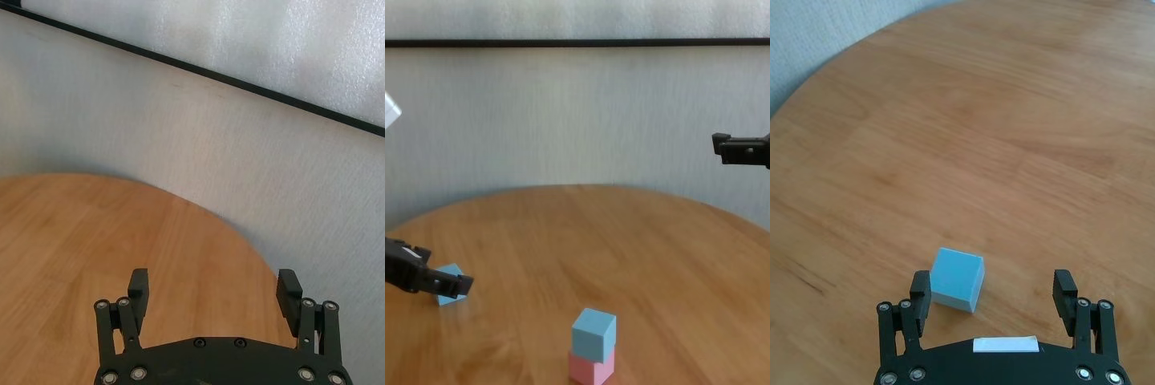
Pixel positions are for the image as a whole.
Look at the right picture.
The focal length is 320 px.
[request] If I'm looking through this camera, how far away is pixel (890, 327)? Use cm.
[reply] 14 cm.
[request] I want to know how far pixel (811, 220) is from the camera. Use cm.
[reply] 27 cm.
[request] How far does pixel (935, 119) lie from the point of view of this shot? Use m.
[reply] 0.32 m.
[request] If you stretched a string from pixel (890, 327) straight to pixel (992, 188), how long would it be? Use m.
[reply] 0.16 m.
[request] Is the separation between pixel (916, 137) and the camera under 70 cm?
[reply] Yes.
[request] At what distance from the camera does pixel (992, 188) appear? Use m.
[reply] 0.27 m.
